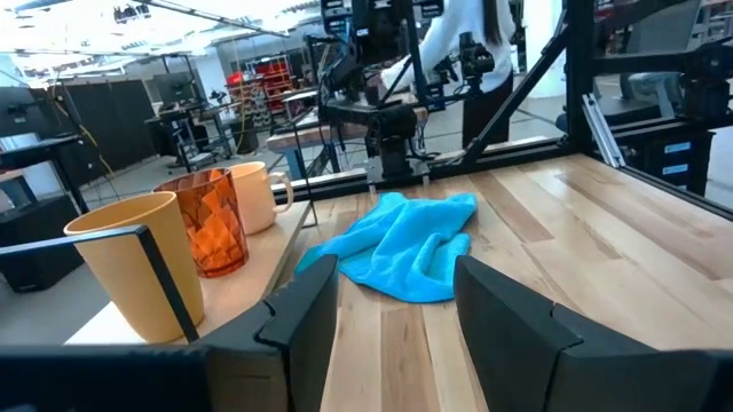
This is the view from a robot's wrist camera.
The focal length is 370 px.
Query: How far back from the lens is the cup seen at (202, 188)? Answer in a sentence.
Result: That's 40.6 cm.
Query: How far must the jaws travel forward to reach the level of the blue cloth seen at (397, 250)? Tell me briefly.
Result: 33.6 cm or so.
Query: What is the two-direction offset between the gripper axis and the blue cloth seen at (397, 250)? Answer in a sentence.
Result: Move 2.6 cm to the right and 15.7 cm down.
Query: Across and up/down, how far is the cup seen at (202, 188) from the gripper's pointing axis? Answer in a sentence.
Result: Aligning the claw with the cup seen at (202, 188) in the end effector's frame takes 19.4 cm to the left and 6.1 cm down.
